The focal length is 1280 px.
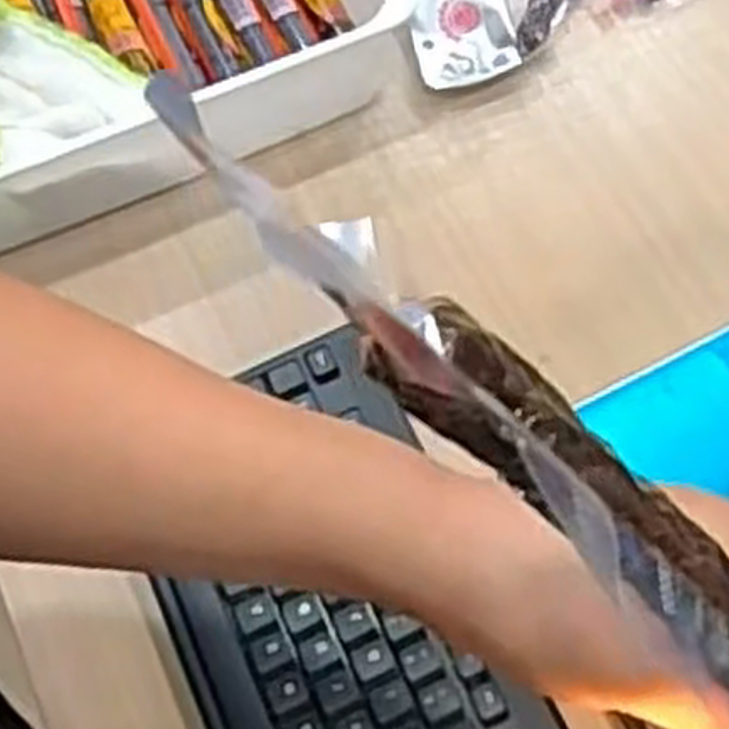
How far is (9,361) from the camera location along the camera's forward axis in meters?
0.379

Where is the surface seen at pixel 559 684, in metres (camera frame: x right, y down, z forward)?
(0.052, 0.085, 0.349)

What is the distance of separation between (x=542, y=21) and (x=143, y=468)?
18.56 inches

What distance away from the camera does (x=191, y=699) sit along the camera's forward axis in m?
0.607

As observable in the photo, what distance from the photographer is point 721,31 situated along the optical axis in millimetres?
745

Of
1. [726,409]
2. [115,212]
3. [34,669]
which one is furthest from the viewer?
[115,212]

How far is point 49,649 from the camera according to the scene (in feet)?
2.035

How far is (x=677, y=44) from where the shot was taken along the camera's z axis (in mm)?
744

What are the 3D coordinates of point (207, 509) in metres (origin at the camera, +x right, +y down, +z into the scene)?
(-0.043, 0.040, 0.373)

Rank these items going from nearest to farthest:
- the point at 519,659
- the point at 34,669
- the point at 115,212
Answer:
the point at 519,659
the point at 34,669
the point at 115,212

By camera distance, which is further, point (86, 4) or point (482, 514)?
point (86, 4)

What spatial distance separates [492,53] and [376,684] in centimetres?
36.6

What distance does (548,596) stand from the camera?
34.5 centimetres

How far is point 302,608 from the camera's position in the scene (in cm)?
59.5

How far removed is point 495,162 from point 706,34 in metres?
0.159

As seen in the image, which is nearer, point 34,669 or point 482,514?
point 482,514

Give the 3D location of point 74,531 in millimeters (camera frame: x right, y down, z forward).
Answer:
(-83, 47, 391)

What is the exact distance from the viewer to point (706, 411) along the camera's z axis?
55.2 cm

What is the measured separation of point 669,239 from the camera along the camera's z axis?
69.4 centimetres

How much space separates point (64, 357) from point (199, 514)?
60 millimetres

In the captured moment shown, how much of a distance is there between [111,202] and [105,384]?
348 millimetres

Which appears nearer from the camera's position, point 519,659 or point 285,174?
point 519,659

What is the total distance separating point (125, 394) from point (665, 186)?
1.371 feet
